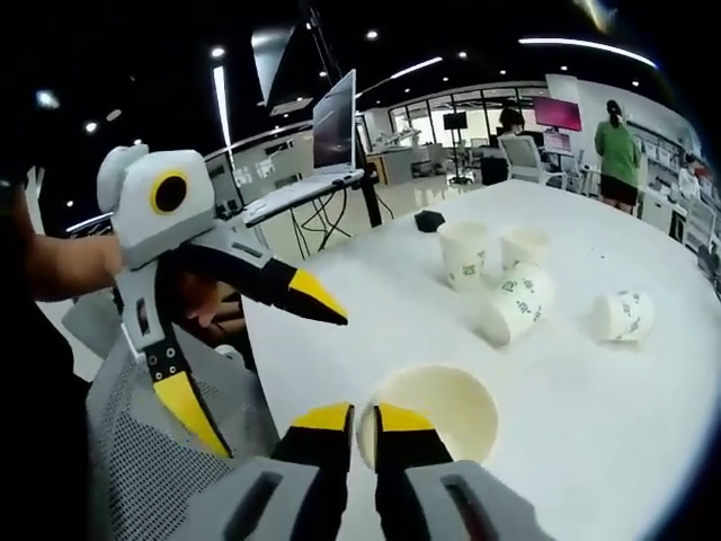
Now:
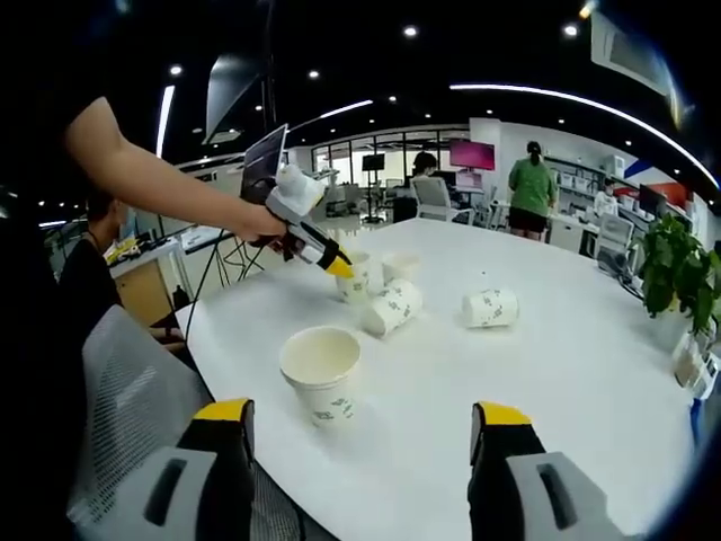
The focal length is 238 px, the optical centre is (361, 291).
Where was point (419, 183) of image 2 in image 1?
[508, 142]
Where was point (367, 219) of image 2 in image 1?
[455, 179]
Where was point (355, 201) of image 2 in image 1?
[440, 161]
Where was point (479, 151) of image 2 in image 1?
[564, 110]
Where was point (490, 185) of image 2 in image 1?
[578, 148]
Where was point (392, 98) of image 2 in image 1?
[462, 54]
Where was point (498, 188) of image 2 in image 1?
[585, 152]
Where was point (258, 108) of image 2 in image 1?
[322, 75]
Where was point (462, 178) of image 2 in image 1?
[550, 139]
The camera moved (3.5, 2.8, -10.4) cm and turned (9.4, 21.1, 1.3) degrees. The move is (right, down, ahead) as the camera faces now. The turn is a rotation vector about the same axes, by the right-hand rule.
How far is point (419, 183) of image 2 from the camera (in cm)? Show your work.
Same point in image 1: (508, 142)
Lens distortion: too large to triangulate
Depth by eye ≈ 209.3 cm
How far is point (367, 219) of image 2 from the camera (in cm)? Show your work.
Same point in image 1: (455, 179)
Lens distortion: too large to triangulate
Depth by eye ≈ 477.9 cm
